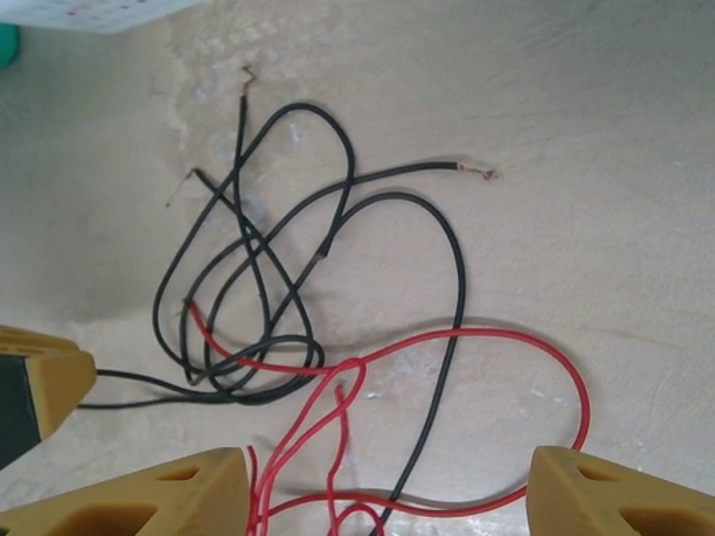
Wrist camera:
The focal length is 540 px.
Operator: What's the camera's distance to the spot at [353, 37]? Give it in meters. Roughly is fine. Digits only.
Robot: 0.26
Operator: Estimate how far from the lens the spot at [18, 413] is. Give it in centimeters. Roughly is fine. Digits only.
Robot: 22
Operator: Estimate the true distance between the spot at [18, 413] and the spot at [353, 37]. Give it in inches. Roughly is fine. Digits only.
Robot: 8
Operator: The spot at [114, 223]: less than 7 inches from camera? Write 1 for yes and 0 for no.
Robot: 0
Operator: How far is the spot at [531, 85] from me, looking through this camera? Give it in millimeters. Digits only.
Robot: 222
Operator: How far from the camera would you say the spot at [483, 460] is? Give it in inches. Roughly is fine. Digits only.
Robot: 9
